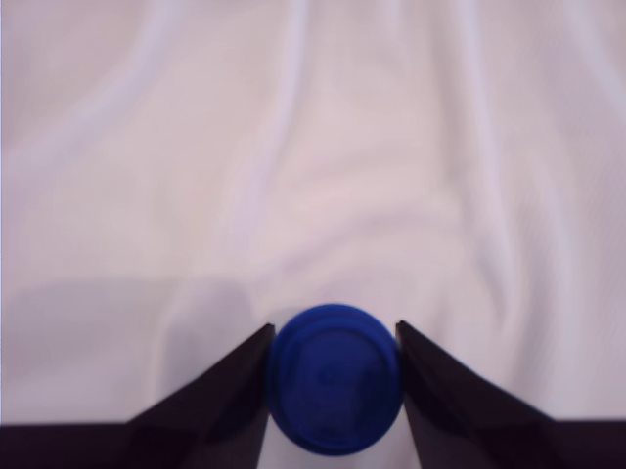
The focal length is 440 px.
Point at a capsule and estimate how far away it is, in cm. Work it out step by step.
Pixel: (335, 378)
Opposite edges: (266, 380), (401, 380)
Size in pixels = 401 - 266 = 135 px
Physical size: about 3.2 cm
Depth = focal length * physical size / size in pixels = 440 * 3.2 / 135 = 10.4 cm
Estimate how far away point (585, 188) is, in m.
0.190
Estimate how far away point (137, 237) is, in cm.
18.0
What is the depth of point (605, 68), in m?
0.199
